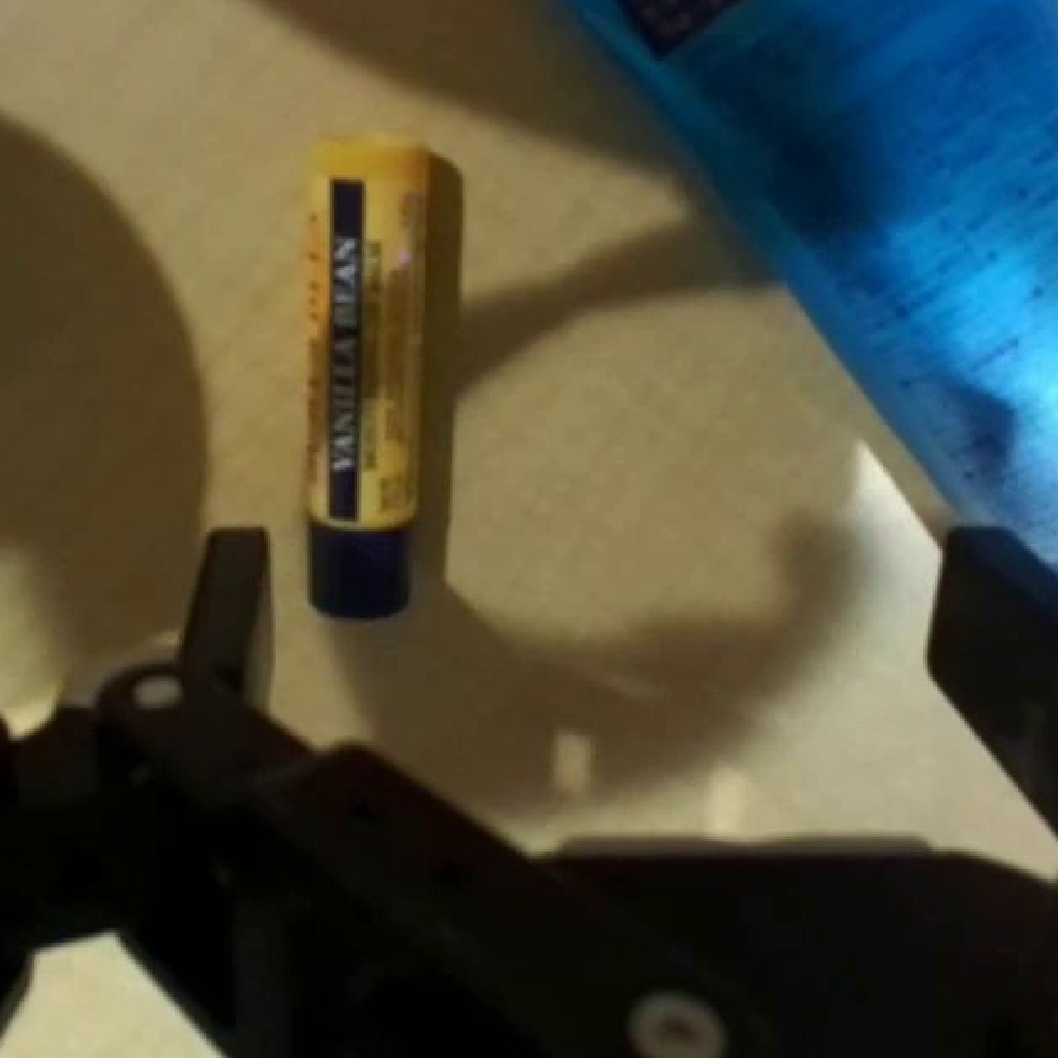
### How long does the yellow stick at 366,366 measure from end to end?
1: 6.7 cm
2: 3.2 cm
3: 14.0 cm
1

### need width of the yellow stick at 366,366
1.5 cm

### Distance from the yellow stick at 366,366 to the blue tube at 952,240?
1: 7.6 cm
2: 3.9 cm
1

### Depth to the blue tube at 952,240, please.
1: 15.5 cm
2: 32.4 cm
1

